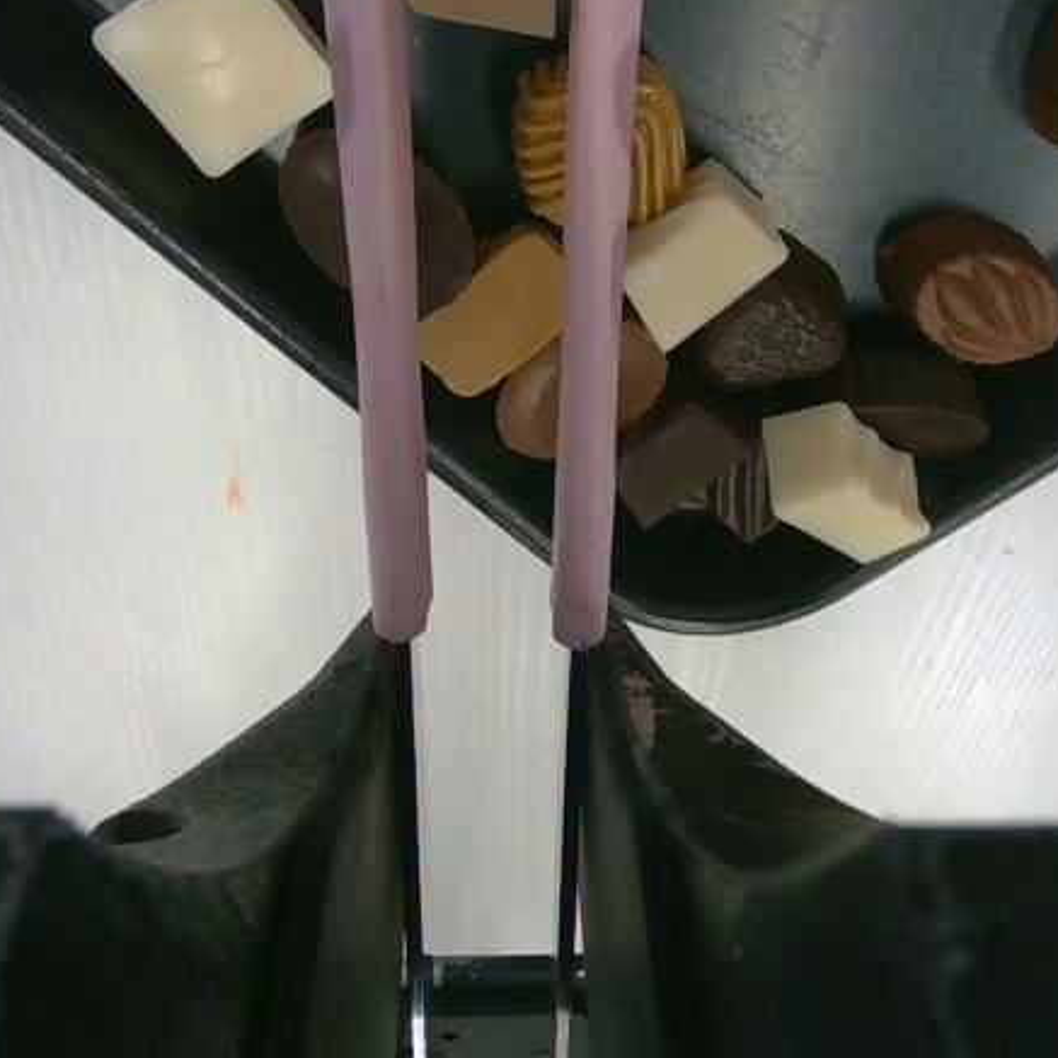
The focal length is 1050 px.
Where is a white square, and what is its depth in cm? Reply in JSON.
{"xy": [209, 47], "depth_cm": 15.7}
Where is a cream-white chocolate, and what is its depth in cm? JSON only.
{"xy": [843, 483], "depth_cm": 18.9}
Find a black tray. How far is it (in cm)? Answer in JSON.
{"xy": [843, 10], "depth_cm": 17.4}
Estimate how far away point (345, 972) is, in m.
0.07
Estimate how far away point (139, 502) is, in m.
0.23
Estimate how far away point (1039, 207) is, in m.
0.20
